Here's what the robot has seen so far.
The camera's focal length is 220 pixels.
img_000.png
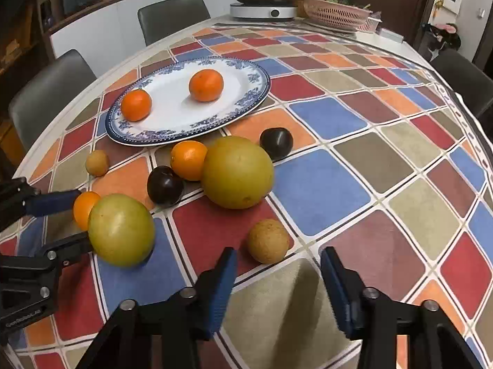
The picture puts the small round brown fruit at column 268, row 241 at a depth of 117 mm.
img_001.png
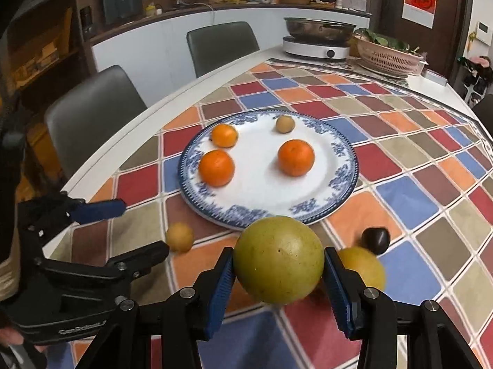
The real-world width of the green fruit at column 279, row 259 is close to 44 mm.
